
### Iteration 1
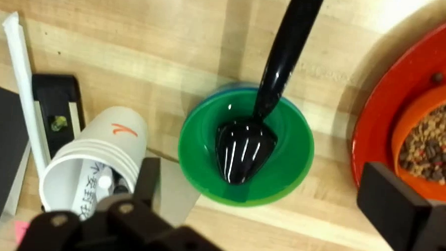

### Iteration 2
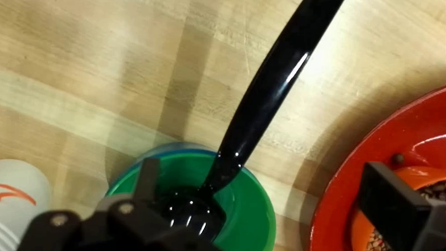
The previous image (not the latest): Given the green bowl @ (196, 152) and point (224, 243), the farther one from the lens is point (224, 243).
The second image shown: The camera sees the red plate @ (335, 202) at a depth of 29 centimeters.
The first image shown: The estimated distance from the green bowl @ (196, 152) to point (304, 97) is 12 centimeters.
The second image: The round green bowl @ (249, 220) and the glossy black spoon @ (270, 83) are 12 centimeters apart.
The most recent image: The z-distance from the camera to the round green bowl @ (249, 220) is 27 centimeters.
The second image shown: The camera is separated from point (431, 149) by 31 centimeters.
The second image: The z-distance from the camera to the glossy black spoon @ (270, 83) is 19 centimeters.
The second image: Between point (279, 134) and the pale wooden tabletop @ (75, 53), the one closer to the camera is the pale wooden tabletop @ (75, 53).
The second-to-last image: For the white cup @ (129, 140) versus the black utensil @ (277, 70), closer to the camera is the black utensil.
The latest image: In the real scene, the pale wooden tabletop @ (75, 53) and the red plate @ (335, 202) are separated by 22 centimeters, point to point.
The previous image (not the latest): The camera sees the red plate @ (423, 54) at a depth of 32 centimeters.
